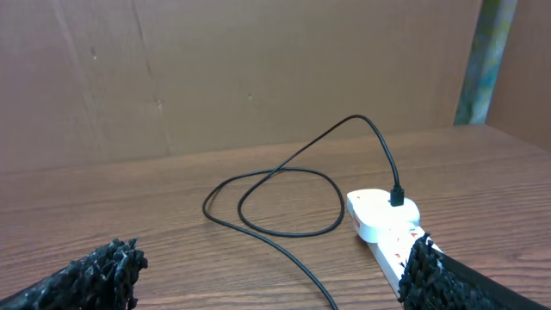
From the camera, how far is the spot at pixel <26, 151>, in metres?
0.60m.
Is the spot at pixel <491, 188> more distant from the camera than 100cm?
No.
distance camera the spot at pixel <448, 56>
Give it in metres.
0.59m.
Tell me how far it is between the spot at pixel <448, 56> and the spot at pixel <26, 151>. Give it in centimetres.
94cm.
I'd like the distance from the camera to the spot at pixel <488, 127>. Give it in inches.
25in.
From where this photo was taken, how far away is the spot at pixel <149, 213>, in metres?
0.44m.
